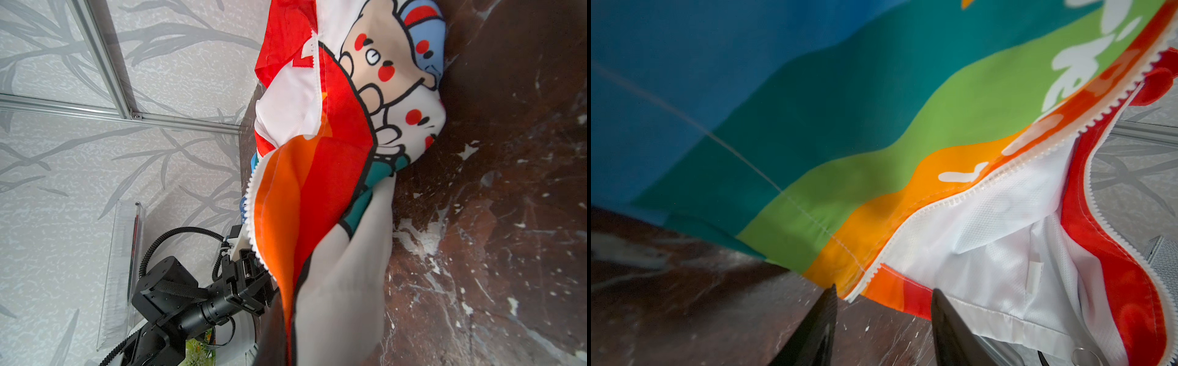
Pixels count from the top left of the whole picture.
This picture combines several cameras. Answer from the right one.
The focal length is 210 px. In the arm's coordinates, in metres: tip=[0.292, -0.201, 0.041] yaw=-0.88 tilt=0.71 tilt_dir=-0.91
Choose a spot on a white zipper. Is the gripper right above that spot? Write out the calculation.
White zipper: pixel (969, 191)
Spot straight below the gripper: (849, 263)
Offset right in the image ≈ 0.078 m
Offset up in the image ≈ 0.022 m
Image right, in the arm's axes = (cos(yaw), sin(yaw)) = (cos(-0.88), sin(-0.88)) = (0.637, -0.771)
Image up, in the arm's axes = (-sin(yaw), cos(yaw)) = (0.771, 0.637)
Move = offset right * image right + offset up * image up = 0.078 * (0.637, -0.771) + 0.022 * (0.771, 0.637) = (0.067, -0.046) m
Goal = tip + move = (0.292, -0.201) + (0.067, -0.046) = (0.359, -0.247) m
Length of the move = sqrt(0.067^2 + (-0.046)^2) = 0.081 m
Lined up (within 0.02 m)? 0.081 >= 0.02, so no
